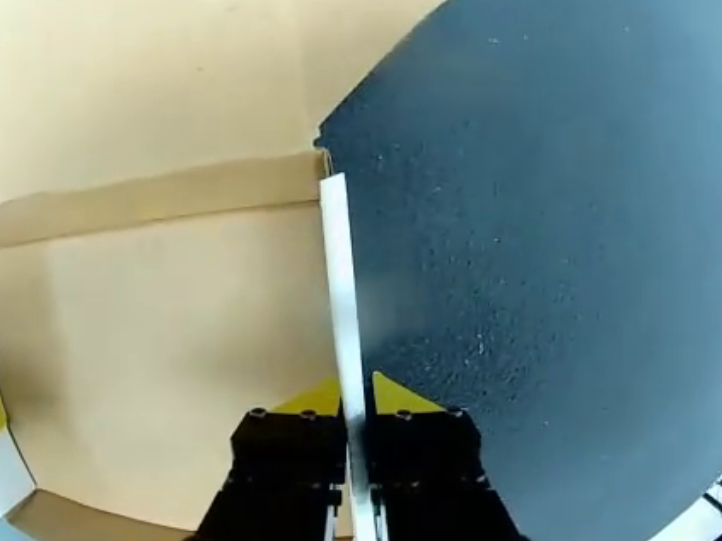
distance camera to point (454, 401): 11.8cm
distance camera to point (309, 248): 11.2cm
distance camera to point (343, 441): 7.6cm
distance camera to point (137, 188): 10.8cm
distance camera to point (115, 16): 10.0cm
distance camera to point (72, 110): 10.1cm
